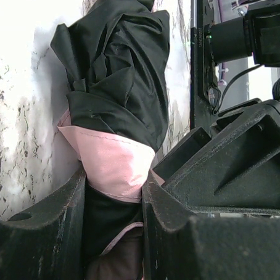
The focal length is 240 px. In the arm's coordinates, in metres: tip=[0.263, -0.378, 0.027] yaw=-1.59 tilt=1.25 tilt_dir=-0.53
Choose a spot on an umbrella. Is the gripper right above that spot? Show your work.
Umbrella: at (113, 158)
Spot straight below the gripper: (92, 172)
Error right in the picture ≈ -0.031 m, ignoring height (the point only appears right of the landing spot because of the viewpoint)
Error up in the picture ≈ 0.007 m
Picture right, in the arm's axes = (cos(yaw), sin(yaw)) = (cos(-1.59), sin(-1.59)) = (-0.019, -1.000)
Picture up, in the arm's axes = (-sin(yaw), cos(yaw)) = (1.000, -0.019)
Move = error right · picture right + error up · picture up = -0.031 · (-0.019, -1.000) + 0.007 · (1.000, -0.019) = (0.008, 0.031) m
Goal = tip + move = (0.263, -0.378) + (0.008, 0.031) = (0.271, -0.347) m
Distance to move = √(0.008² + 0.031²) = 0.032 m
Lined up (within 0.02 m)? 0.032 ≥ 0.02, so no
